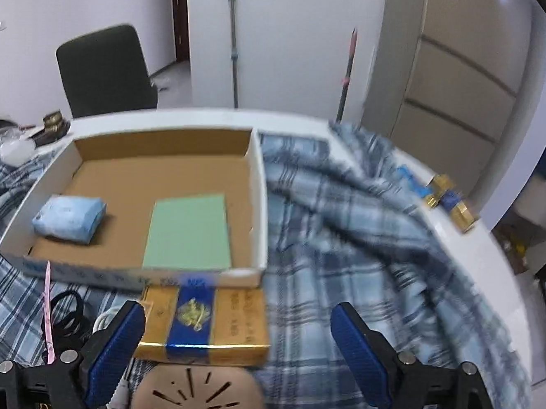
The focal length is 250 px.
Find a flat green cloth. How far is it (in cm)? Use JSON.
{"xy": [186, 231], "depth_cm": 21.8}
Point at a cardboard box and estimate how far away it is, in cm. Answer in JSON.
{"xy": [161, 190], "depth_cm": 26.0}
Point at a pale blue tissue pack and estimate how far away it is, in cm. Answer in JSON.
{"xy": [69, 218], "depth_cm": 20.0}
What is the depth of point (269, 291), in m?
0.194
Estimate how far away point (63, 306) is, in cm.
17.4
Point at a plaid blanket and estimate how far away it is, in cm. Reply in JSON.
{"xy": [339, 248], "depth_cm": 22.1}
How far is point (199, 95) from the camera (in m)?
1.282
